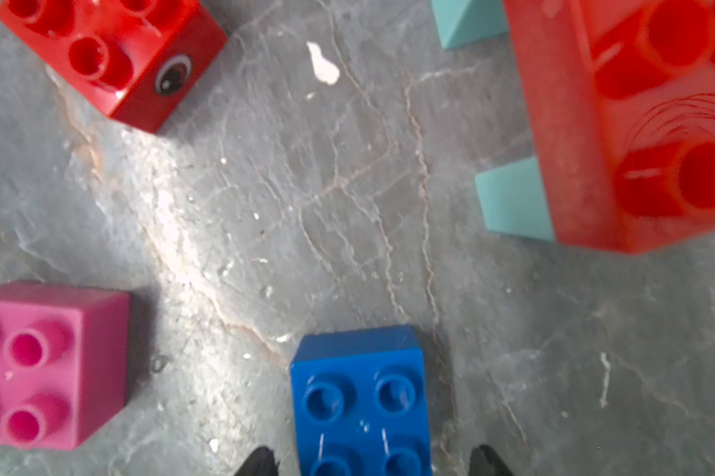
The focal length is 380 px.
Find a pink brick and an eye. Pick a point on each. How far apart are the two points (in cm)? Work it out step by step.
Pink brick: at (29, 368), depth: about 8.3 cm
Eye: at (173, 76), depth: about 9.3 cm
Gap across the image: about 6.9 cm
Depth gap = 9.3 - 8.3 = 1.0 cm
Distance = sqrt(gap across the image^2 + depth gap^2) = sqrt(6.9^2 + 1.0^2) = 7.0 cm
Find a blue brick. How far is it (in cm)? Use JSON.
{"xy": [362, 411], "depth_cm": 9.0}
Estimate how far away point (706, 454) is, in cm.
11.5
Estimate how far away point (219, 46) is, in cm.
10.0
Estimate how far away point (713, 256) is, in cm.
11.0
